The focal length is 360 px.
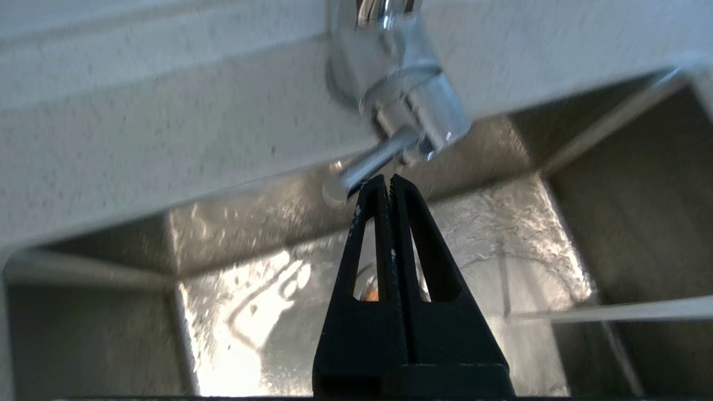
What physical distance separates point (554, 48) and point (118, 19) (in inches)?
12.63

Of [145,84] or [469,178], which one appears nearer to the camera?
[145,84]

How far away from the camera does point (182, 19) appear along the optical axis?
0.813ft

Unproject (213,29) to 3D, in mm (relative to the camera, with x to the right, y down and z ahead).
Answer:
(-99, -127, 253)

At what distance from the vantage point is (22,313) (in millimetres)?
245

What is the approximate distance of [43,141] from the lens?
24.9 centimetres

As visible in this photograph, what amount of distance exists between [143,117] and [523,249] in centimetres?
43.7

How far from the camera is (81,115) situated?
0.835 ft

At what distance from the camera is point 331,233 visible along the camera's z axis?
0.458 metres

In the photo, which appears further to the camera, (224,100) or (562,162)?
(562,162)

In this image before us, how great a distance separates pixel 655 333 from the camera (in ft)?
1.255

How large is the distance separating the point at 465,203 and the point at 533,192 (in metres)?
0.093

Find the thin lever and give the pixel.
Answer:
(365, 166)

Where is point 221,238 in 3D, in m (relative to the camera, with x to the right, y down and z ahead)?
(-0.127, 0.029, 0.348)

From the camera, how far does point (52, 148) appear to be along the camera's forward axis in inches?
9.76

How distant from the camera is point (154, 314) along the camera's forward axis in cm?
40.0

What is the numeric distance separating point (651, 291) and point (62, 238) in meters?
0.525

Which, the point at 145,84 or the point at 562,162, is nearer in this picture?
the point at 145,84
